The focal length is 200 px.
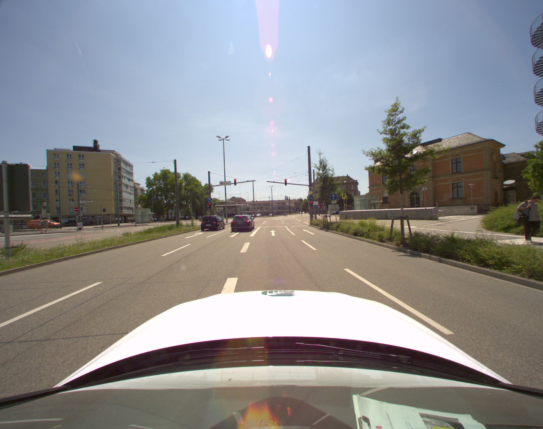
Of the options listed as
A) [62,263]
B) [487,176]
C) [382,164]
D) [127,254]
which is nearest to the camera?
[62,263]

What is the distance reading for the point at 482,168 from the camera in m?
31.2

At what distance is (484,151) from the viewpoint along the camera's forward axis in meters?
31.0

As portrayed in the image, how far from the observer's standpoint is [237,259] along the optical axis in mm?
6912

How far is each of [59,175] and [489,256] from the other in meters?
91.2

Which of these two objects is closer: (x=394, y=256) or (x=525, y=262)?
(x=525, y=262)

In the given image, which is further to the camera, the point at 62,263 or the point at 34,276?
the point at 62,263

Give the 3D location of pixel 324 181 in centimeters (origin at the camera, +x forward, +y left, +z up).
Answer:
(1998, -483, 305)

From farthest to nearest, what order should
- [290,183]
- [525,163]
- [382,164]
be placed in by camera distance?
1. [290,183]
2. [525,163]
3. [382,164]

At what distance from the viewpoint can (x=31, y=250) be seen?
8.26m

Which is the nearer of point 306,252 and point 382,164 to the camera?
point 306,252

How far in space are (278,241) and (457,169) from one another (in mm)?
38677

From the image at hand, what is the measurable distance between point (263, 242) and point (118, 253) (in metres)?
6.35

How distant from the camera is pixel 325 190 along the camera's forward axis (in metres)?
20.0

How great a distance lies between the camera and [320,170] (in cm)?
2038

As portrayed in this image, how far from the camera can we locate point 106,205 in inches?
2551

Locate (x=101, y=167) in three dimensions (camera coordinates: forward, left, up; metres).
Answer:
(64.61, 55.27, 14.43)

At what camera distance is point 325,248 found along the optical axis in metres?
8.55

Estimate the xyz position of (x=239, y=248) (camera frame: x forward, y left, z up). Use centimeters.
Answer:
(906, 160, -155)

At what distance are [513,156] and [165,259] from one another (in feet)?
248

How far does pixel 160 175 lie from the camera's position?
75353 millimetres

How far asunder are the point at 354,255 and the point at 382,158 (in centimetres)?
466

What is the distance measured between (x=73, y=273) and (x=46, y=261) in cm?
216
